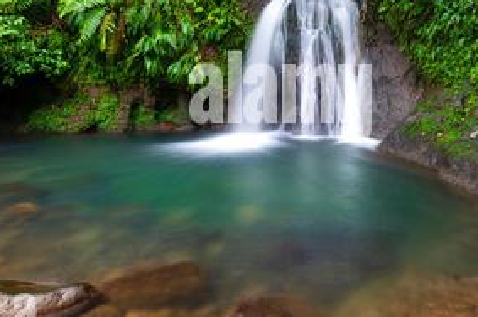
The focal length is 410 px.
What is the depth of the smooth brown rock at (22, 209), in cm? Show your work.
Edge pixels: (7, 209), (39, 208)
Actual span ≈ 32.3 cm
Apparent span = √((39 − 7)² + (209 − 208)²) = 32 px
Depth = focal length × actual span ÷ apparent span = 410 × 32.3 ÷ 32 = 413.8 cm
